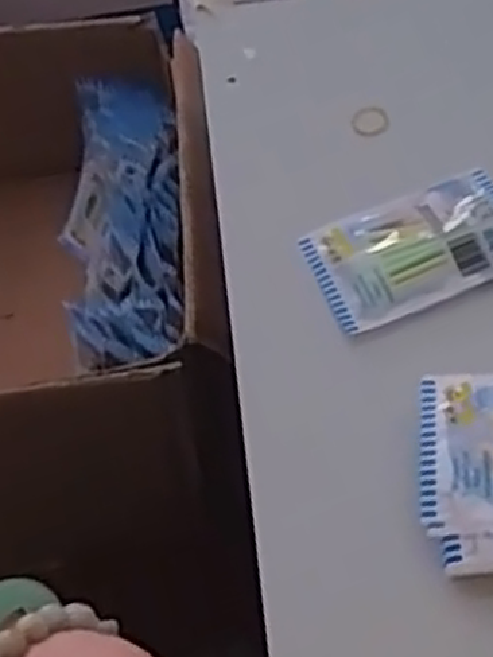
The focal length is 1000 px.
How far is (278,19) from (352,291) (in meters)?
0.20

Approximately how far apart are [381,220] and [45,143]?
0.39 metres

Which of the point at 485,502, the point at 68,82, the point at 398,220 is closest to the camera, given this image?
the point at 485,502

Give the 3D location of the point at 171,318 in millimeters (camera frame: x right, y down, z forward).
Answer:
(-46, -7, 648)

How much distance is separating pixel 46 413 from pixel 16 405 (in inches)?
0.65

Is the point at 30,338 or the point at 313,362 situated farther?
the point at 30,338

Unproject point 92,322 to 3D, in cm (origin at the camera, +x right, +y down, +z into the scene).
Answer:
(-9.6, -0.5, 65.2)

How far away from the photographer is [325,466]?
1.436 ft

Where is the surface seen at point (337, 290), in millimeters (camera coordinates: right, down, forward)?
(44, -19, 482)

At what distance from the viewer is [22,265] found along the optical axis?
798 mm

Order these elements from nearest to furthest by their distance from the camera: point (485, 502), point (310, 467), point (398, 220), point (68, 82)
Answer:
point (485, 502) → point (310, 467) → point (398, 220) → point (68, 82)

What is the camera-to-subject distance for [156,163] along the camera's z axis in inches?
28.31

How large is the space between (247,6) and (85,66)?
0.19 m

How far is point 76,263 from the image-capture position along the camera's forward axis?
0.79 meters

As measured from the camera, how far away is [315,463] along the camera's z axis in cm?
44.0

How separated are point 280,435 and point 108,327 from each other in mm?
225

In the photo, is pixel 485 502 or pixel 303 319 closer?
pixel 485 502

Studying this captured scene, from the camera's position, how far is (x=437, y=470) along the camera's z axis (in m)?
0.41

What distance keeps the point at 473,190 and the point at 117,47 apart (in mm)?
342

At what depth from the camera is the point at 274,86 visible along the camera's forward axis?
566 millimetres

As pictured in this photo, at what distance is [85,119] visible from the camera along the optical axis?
2.522 feet

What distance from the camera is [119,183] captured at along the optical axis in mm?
736

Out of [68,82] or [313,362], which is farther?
[68,82]
